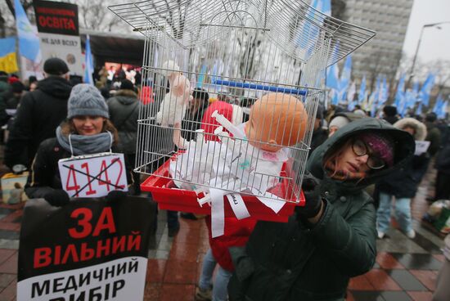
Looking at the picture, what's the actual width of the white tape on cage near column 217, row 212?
around 3.2 cm
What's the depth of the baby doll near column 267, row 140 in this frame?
around 78.1 cm
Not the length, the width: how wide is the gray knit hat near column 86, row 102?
around 16.8 cm
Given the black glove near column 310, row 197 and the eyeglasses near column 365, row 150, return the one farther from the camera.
the eyeglasses
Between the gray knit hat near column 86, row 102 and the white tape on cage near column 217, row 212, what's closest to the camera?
the white tape on cage
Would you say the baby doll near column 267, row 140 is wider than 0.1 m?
yep
